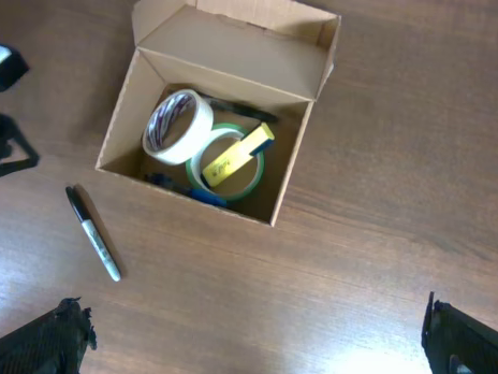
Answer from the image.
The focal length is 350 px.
The pale tape roll at (x=186, y=100) closer than 20 cm to the fingertips? (yes/no)
No.
How far are the pincers' tips from the pen at (x=75, y=200)? In centimetres, please. Number only.
42.5
What up/down adjustment of the end effector, in its own frame, centers it on the tan-brown cardboard box at (x=245, y=49)? In centimetres, please.
up: 5.5
teleop check: sideways distance from claw to the tan-brown cardboard box at (x=245, y=49)? In centimetres, please.
left: 1.7
What's the distance from my viewpoint to the tan-brown cardboard box at (x=245, y=49)? In centimetres, please. Number only.
39.7
